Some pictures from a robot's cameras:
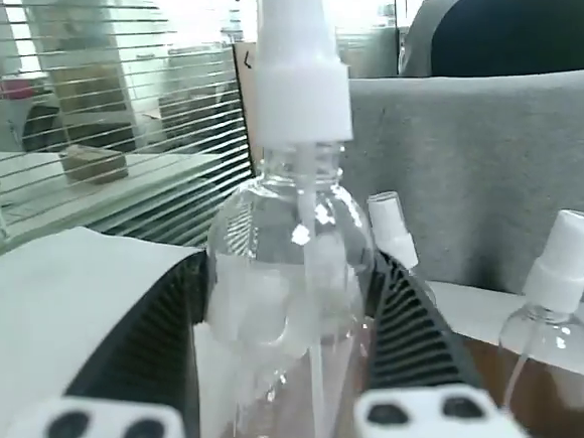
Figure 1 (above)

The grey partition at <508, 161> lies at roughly 35.1 cm from the camera.
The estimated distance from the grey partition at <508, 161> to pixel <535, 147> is 2.2 cm.
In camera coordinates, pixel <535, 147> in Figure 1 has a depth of 33.9 cm.
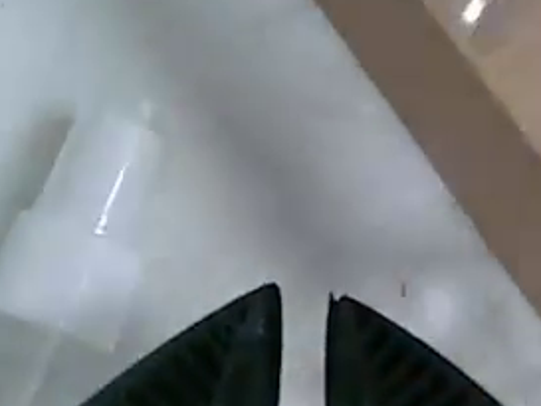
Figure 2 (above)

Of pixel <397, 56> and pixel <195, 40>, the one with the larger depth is pixel <195, 40>.
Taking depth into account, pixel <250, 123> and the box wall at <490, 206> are 5.3 cm apart.
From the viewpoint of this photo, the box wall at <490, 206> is 16.1 cm away.
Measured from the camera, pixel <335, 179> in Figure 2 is 18.2 cm away.
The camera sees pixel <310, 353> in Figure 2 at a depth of 17.1 cm.
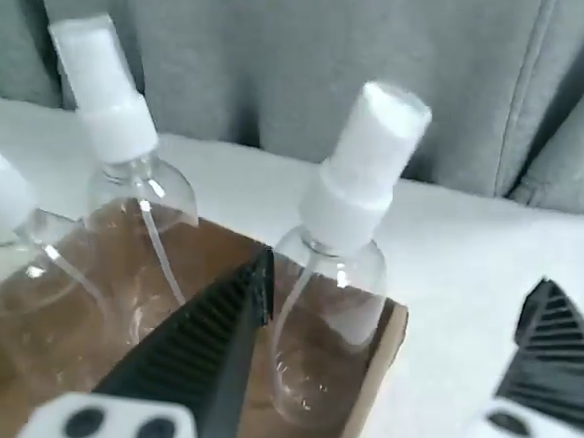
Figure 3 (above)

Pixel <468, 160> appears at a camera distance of 30.9 cm.
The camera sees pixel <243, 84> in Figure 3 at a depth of 32.0 cm.
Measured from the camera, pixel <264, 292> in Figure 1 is 12.2 cm away.
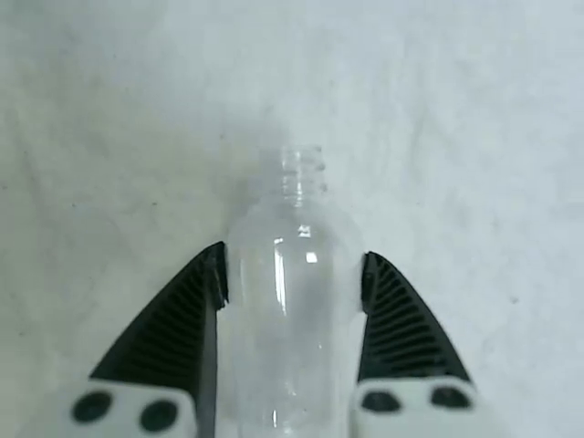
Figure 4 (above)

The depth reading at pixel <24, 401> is 16.7 cm.
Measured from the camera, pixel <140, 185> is 15.4 cm away.
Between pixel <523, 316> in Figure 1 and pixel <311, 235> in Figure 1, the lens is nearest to pixel <311, 235> in Figure 1.
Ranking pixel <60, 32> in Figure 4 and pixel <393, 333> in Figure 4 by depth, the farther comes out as pixel <60, 32> in Figure 4.
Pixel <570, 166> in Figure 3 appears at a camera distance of 28.6 cm.
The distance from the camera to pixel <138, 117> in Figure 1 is 83.1 cm.
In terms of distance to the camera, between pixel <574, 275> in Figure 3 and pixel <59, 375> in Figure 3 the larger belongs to pixel <574, 275> in Figure 3.
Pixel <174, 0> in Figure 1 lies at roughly 86.6 cm from the camera.
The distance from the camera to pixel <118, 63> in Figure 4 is 14.6 cm.
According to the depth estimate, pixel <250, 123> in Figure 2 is 18.4 cm from the camera.
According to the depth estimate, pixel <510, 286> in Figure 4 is 16.7 cm from the camera.
